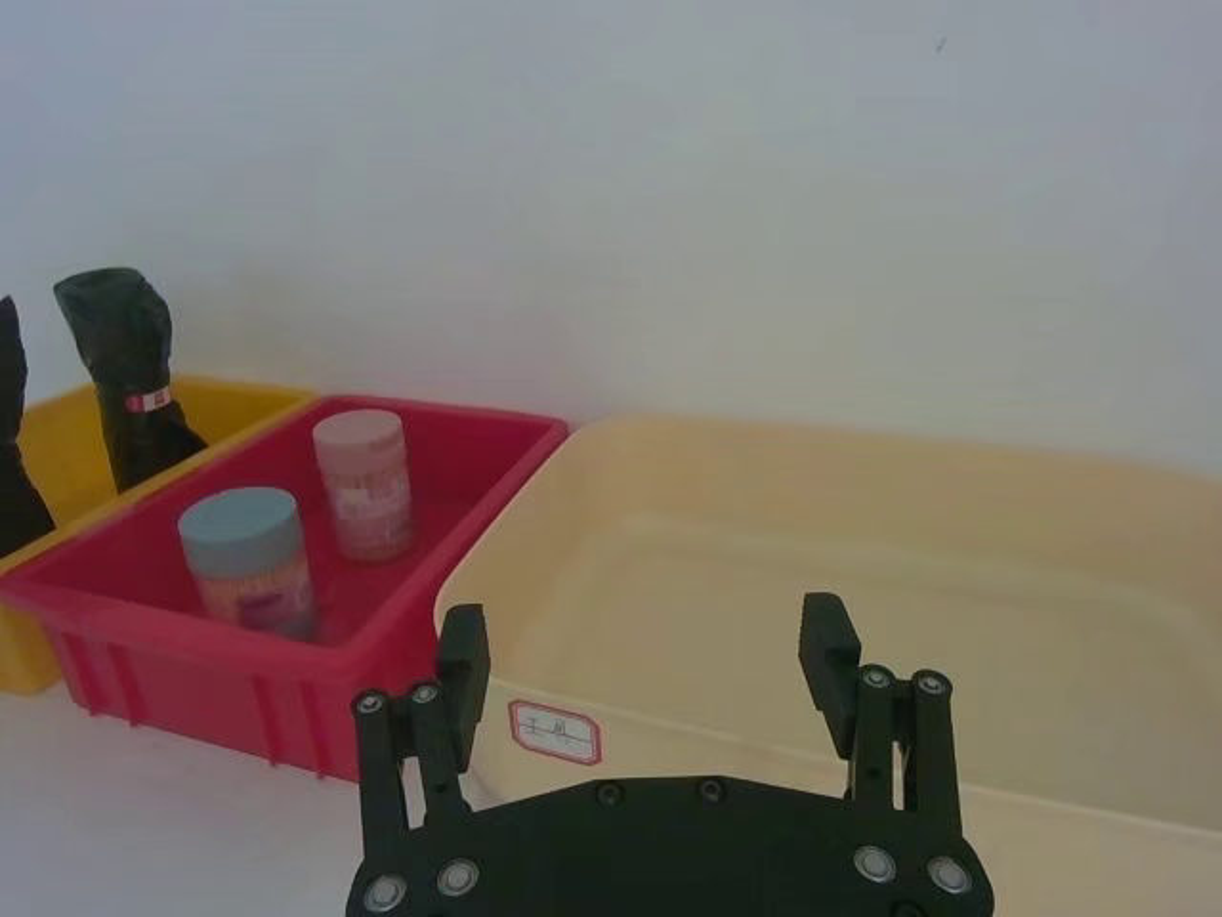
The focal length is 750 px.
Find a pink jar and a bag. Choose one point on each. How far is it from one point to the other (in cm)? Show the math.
Pink jar: at (358, 444), depth: about 40.7 cm
Bag: at (117, 314), depth: about 41.1 cm
Difference across the image: about 15.4 cm
Depth difference = 41.1 - 40.7 = 0.4 cm
Distance = sqrt(difference across the image^2 + depth difference^2) = sqrt(15.4^2 + 0.4^2) = 15.4 cm
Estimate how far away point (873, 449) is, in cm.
41.9
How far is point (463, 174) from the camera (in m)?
0.43
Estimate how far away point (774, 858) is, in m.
0.10
